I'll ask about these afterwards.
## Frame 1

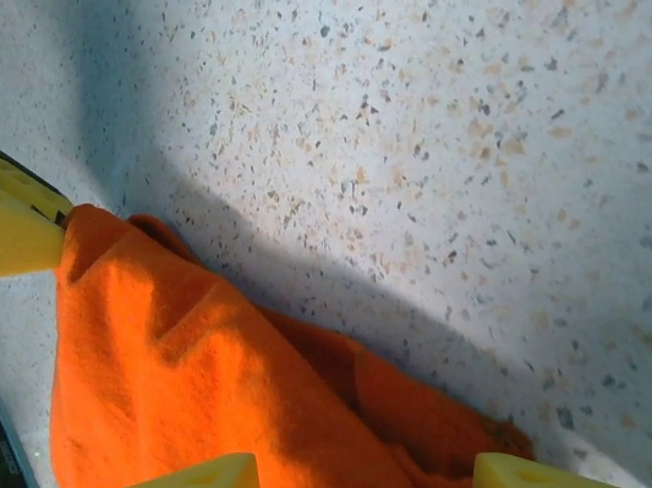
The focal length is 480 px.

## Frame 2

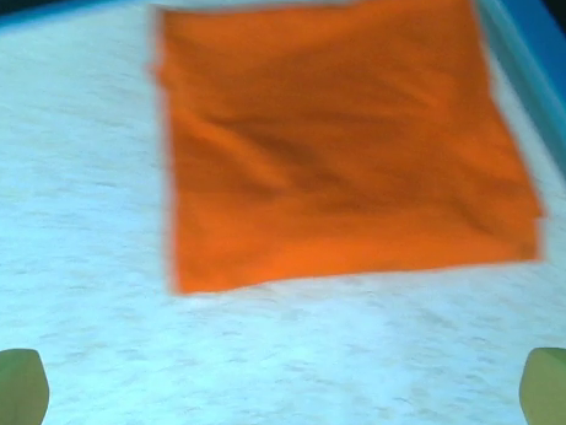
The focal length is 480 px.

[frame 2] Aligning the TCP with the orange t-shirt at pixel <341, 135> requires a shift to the right.
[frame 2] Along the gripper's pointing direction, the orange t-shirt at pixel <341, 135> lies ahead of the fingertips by 228 mm.
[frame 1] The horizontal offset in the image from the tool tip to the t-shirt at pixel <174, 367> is 57 mm left.
